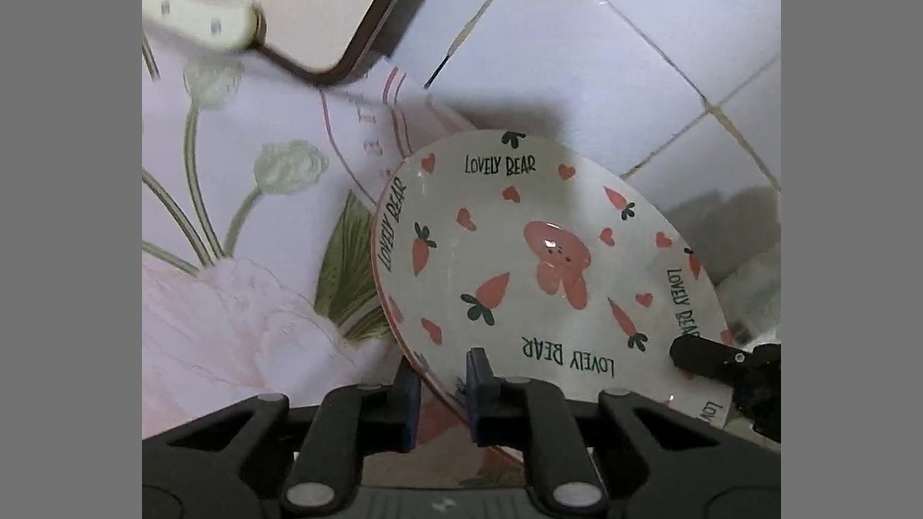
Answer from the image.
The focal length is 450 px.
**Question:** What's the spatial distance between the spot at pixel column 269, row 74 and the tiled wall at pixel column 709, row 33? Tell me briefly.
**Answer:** About 263 millimeters.

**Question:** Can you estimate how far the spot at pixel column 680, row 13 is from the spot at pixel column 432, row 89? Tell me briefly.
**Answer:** Around 175 millimeters, point to point.

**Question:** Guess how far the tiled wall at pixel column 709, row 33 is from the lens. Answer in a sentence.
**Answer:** The camera is 217 millimeters from the tiled wall at pixel column 709, row 33.

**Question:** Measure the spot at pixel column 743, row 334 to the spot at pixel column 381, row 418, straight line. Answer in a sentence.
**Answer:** They're about 337 millimeters apart.

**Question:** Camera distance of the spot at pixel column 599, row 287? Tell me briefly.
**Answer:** About 236 millimeters.

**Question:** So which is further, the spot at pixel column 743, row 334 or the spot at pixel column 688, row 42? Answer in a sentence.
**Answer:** The spot at pixel column 743, row 334, it's more distant.

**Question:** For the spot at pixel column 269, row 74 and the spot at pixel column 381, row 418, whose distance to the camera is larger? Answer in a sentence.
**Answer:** That's the spot at pixel column 269, row 74.

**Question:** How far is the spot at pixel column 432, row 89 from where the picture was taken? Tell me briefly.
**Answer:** Looks like 302 millimeters.

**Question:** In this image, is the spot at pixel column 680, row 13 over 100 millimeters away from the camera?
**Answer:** Yes.

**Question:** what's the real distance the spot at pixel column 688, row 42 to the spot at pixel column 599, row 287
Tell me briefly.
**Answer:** About 159 millimeters.

